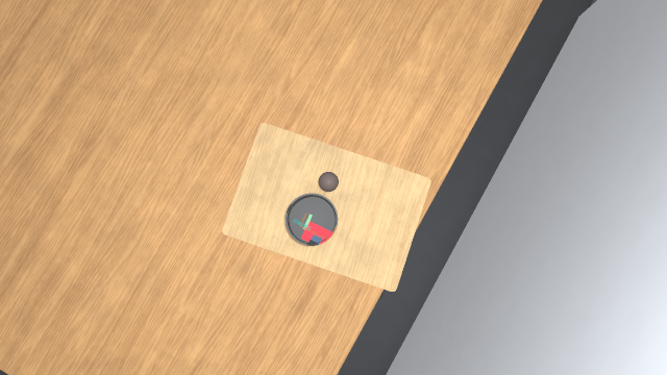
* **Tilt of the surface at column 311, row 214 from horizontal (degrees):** 0°
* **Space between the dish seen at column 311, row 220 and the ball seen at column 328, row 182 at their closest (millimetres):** 12 millimeters
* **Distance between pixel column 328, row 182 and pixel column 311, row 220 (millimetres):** 94 millimeters
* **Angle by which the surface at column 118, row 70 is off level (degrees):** 0°
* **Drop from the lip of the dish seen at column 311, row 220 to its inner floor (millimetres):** 41 millimeters
